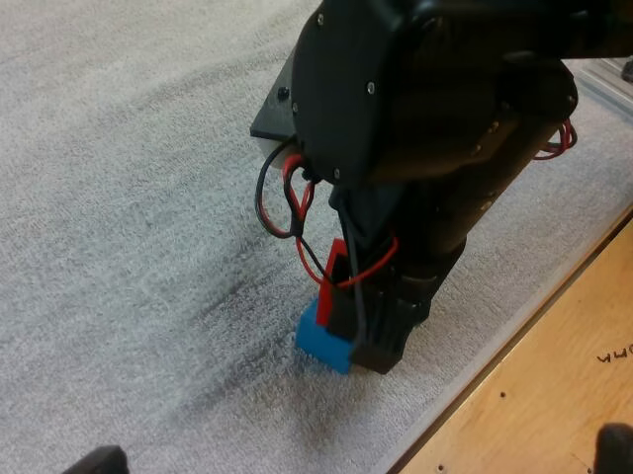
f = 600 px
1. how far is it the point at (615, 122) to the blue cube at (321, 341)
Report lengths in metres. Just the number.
0.390
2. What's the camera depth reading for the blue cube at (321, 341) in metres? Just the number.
0.380
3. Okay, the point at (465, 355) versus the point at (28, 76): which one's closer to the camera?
point at (465, 355)
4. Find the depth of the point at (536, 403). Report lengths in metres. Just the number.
0.405
